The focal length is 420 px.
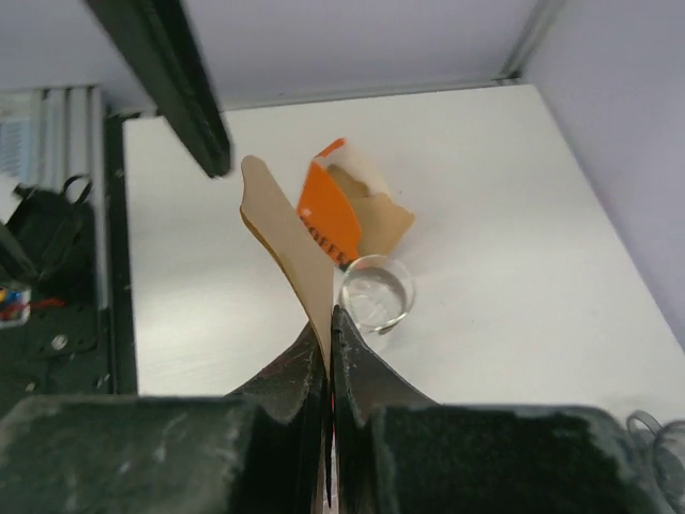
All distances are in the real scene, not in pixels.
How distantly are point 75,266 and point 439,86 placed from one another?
663 millimetres

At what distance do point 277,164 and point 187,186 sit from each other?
13.1 cm

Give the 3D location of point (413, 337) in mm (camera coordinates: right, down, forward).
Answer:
(91, 98, 533)

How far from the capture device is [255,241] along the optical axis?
0.561m

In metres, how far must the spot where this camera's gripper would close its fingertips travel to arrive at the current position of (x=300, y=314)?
0.384

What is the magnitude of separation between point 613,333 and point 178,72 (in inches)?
25.74

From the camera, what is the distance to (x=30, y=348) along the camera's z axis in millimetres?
459

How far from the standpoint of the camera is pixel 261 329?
1.680 feet

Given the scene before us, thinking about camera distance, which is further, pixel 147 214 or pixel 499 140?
pixel 499 140

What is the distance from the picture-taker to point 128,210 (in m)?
0.556

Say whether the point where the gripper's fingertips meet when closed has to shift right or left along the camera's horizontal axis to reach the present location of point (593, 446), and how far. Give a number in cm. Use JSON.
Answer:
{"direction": "right", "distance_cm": 2.3}

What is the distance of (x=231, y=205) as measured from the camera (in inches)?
22.79

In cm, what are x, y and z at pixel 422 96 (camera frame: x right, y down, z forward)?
(13.7, -28.0, 71.7)

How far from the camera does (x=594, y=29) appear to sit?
635 mm

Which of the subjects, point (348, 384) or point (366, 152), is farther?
point (366, 152)

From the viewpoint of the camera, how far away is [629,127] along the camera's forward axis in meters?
0.607

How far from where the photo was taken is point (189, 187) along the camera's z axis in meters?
0.582

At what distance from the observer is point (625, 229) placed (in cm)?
64.1

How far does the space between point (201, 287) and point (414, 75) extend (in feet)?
1.785

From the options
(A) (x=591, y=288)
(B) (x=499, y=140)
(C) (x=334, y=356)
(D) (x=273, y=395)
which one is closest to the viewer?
(D) (x=273, y=395)

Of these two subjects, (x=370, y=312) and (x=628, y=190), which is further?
(x=628, y=190)

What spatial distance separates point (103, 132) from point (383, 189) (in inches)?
16.68

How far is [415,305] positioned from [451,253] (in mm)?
99

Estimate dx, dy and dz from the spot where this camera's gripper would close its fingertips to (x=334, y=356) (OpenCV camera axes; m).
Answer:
(0.002, 0.002, -0.050)

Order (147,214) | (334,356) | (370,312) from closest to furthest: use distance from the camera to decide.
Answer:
(334,356) → (370,312) → (147,214)

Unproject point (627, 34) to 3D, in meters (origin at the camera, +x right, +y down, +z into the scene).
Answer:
(0.404, -0.320, 0.588)

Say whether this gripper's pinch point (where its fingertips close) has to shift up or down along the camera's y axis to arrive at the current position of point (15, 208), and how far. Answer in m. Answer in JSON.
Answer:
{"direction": "up", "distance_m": 0.067}
